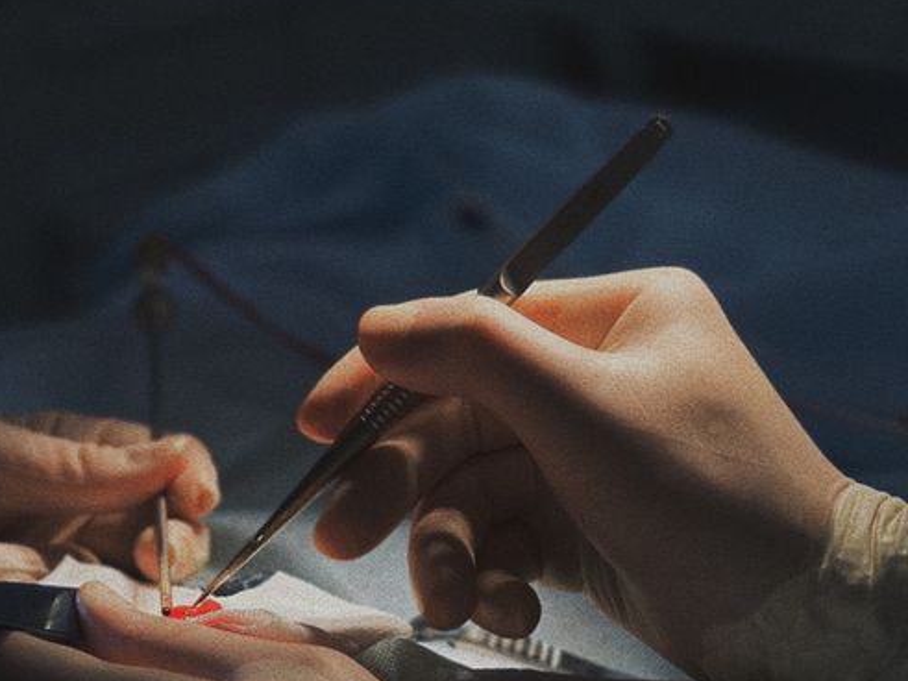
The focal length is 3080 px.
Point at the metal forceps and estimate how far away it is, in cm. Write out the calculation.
Pixel: (494, 289)
Edges: (195, 604), (664, 119)
Size in pixels = √((664 − 195)² + (604 − 119)²) = 675 px
Real size ≈ 14.5 cm
Distance from the camera = focal length × real size ÷ size in pixels = 3080 × 14.5 ÷ 675 = 66.2 cm
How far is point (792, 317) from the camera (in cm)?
84.0
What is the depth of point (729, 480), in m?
0.629
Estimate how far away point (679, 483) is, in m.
0.627
